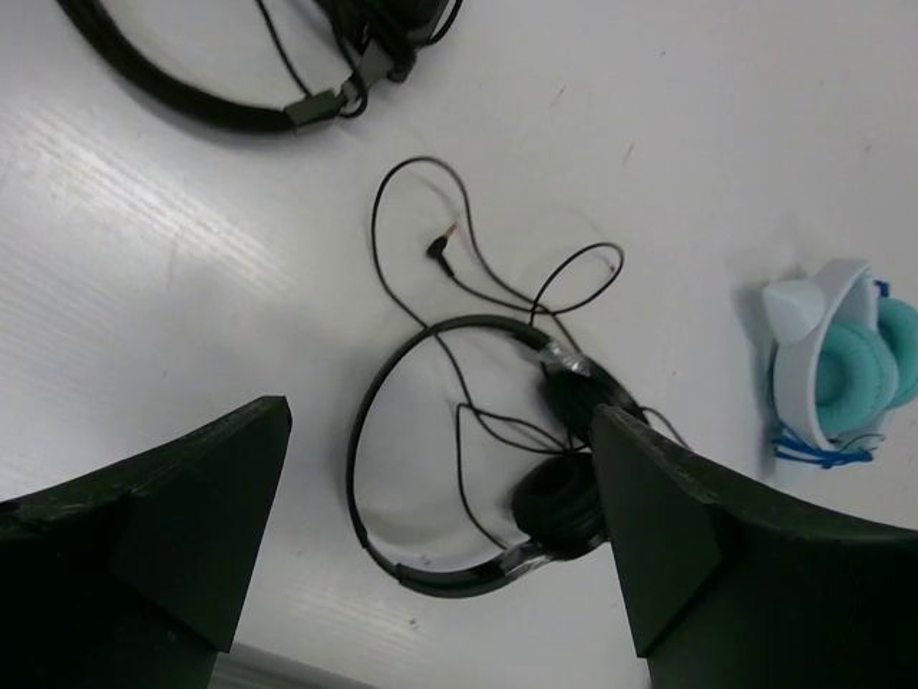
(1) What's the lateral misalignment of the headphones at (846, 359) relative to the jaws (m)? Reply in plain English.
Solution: The left/right displacement of the headphones at (846, 359) relative to the tool tip is 0.286 m right.
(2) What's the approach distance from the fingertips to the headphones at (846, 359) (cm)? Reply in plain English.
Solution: The along-axis distance from the fingertips to the headphones at (846, 359) works out to 17.1 cm.
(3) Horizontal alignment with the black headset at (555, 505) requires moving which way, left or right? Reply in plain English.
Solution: To center on the black headset at (555, 505), the arm must translate right.
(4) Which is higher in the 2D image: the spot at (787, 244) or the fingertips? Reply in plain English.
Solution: The spot at (787, 244) is higher in the 2D image.
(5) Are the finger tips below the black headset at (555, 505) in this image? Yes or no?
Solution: No.
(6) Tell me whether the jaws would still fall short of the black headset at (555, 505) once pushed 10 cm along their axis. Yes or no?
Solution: no
